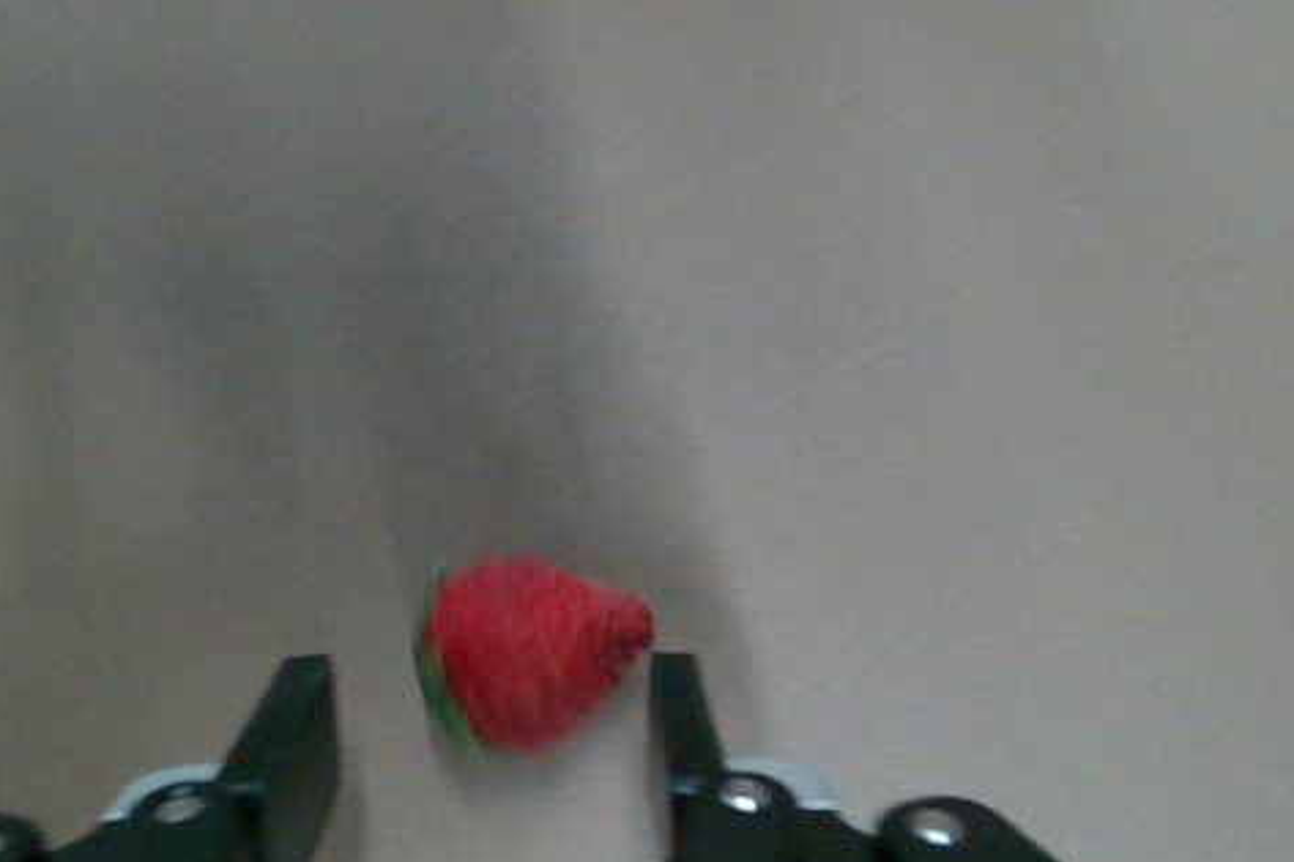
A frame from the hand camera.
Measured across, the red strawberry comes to 3.5 centimetres.
